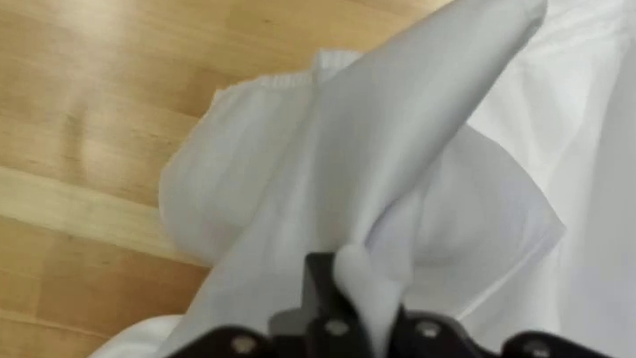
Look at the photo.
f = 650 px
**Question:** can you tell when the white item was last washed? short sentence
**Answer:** No, I can't tell from the photo when it was last washed.

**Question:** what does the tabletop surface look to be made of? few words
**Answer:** Light wood, maybe laminate

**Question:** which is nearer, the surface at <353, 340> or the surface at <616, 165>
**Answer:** surface at <353, 340>

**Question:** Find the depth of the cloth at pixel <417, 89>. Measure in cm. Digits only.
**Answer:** 18.1

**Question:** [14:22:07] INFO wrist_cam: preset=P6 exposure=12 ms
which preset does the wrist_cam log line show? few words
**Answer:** Preset P6

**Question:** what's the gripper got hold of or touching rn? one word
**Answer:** Fabric

